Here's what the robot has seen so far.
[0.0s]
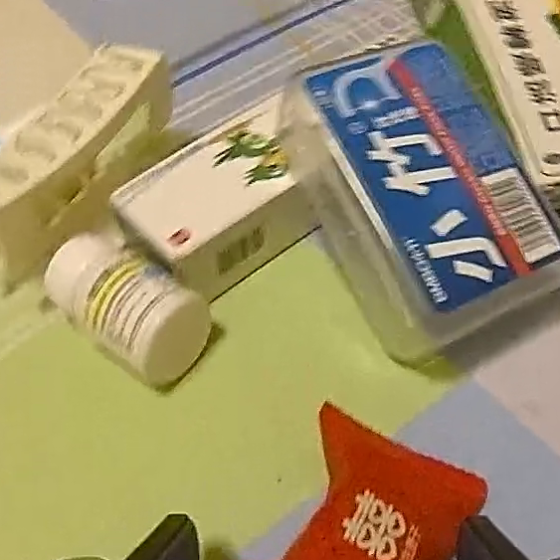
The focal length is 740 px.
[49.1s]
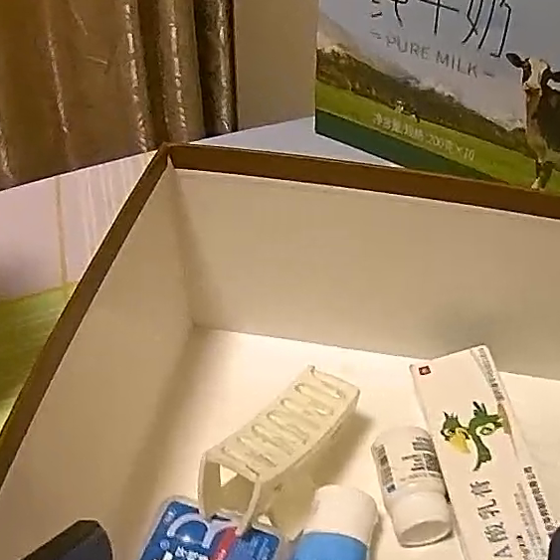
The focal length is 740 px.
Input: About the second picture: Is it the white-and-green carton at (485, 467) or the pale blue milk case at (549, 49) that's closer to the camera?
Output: Closer: the white-and-green carton
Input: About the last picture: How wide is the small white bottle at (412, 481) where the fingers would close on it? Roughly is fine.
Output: Looks like 1 inch.
